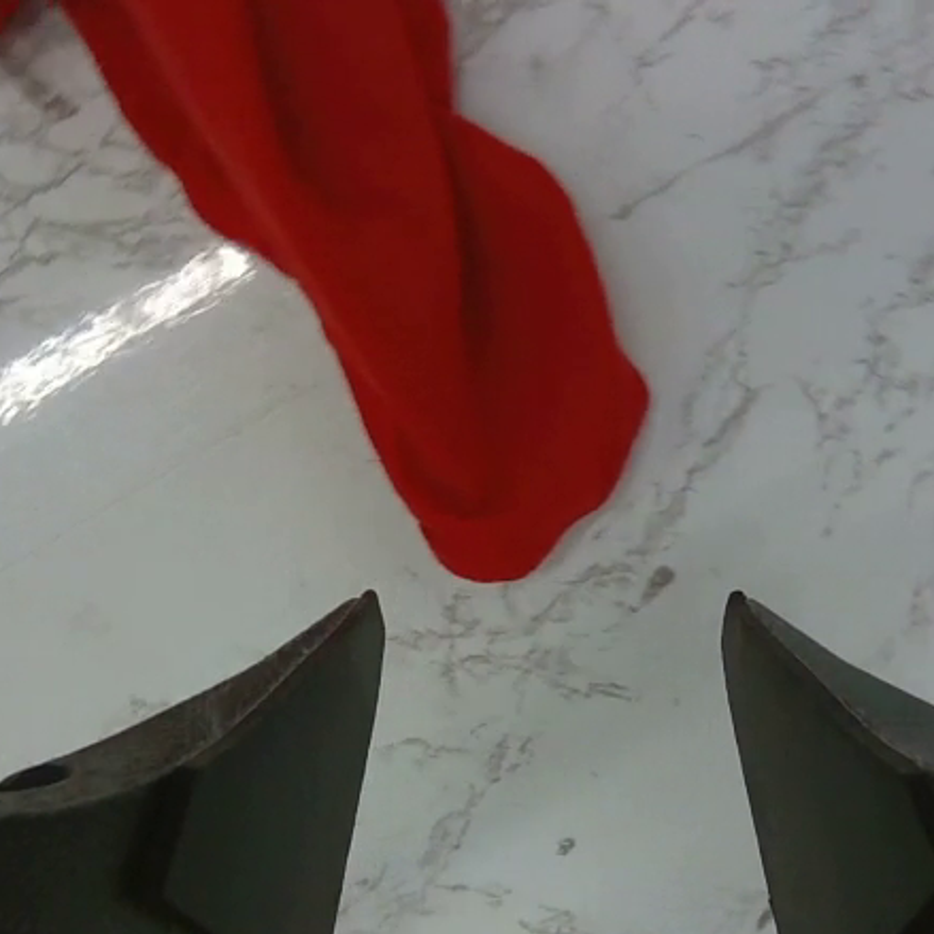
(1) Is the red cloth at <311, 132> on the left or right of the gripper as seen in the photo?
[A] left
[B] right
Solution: [A] left
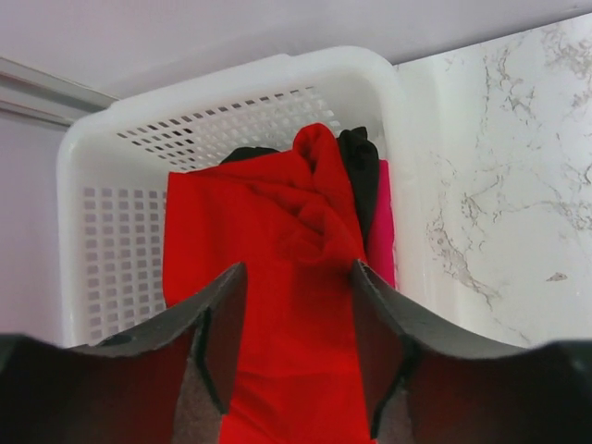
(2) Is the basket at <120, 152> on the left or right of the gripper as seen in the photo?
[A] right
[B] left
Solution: [B] left
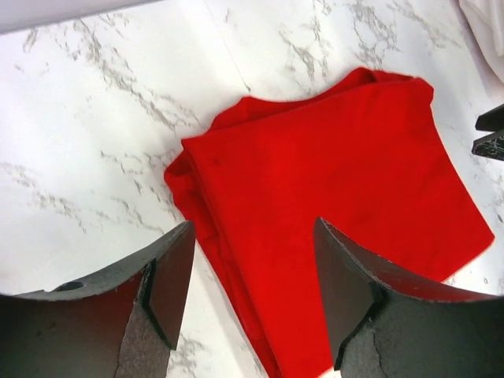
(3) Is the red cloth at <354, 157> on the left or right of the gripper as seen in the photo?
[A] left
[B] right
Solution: [B] right
